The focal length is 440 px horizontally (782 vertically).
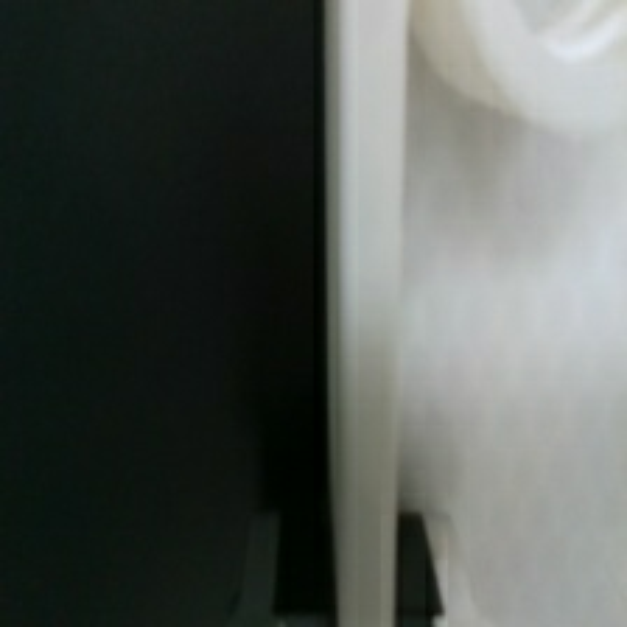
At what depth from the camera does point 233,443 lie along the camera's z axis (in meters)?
0.084

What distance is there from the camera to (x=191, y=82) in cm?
7.2

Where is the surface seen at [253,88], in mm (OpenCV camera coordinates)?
(-11, -20, 73)

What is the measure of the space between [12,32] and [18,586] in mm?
60

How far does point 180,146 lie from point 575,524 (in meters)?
0.085

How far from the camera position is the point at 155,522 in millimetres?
87

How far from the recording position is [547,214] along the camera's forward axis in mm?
76

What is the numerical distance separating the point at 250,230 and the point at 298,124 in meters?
0.013

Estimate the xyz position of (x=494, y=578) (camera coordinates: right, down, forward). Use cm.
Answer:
(3.5, 3.0, 8.9)

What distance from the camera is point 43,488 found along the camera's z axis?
8.5 cm

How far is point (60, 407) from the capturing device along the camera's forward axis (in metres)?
0.082

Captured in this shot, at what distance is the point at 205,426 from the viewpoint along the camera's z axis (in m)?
0.084

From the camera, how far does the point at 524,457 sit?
8.5 centimetres

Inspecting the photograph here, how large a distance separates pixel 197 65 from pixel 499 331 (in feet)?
0.191

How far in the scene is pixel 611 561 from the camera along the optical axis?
8.9 cm

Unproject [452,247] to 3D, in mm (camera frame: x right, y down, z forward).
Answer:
(23, -6, 77)

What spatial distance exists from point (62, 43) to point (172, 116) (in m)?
0.018

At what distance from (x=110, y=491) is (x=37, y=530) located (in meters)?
0.016
